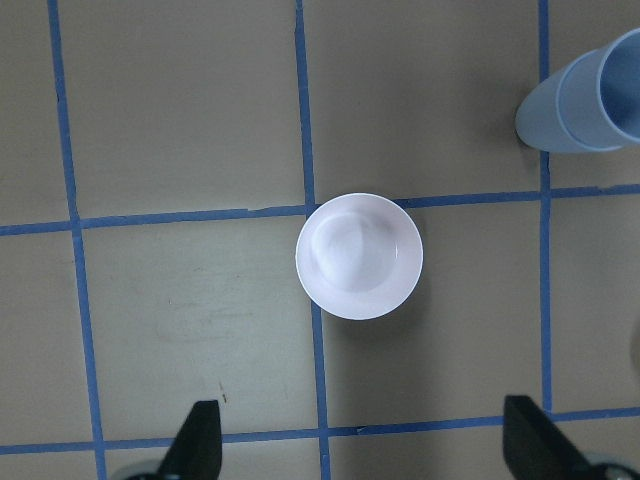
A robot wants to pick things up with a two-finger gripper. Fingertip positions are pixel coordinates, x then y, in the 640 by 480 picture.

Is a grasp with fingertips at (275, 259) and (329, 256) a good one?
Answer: Yes

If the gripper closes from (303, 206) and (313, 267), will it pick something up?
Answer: No

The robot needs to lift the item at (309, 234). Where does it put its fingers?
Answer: [[365, 242], [434, 238]]

